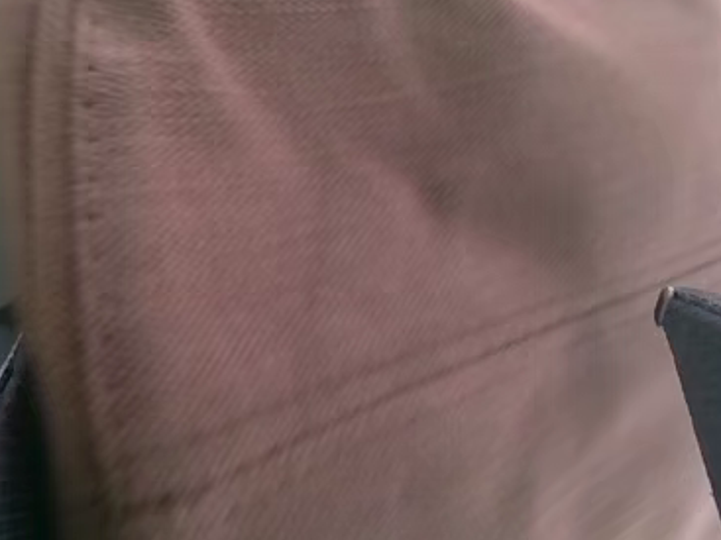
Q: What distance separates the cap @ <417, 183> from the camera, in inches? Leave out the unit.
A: 4.2
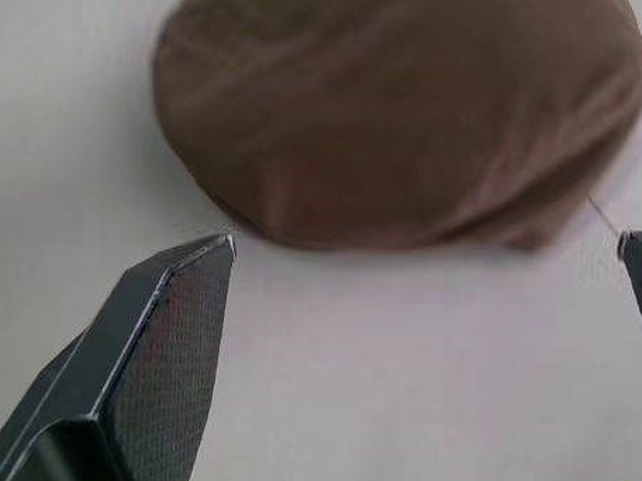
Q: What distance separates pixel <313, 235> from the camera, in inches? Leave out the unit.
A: 8.5
